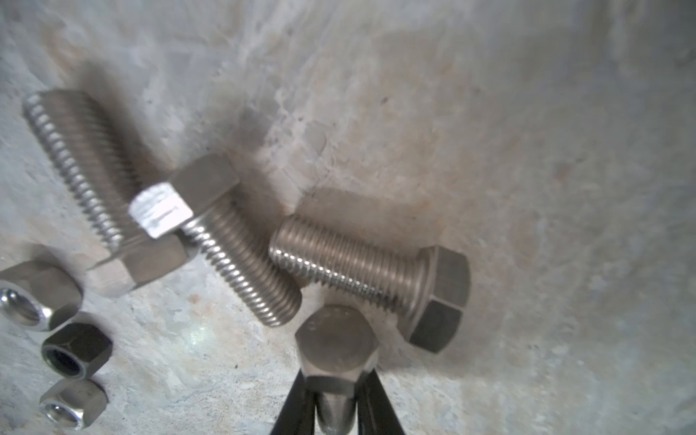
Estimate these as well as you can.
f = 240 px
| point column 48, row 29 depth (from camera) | 6.4 centimeters |
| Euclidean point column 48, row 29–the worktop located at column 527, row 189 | 13.1 centimeters |
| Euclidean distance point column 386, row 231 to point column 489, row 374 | 6.6 centimeters |
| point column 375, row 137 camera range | 6.4 centimeters |
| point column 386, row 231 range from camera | 7.3 centimeters |
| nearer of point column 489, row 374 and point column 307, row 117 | point column 307, row 117 |
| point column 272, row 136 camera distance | 6.7 centimeters |
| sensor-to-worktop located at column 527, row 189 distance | 6.3 centimeters |
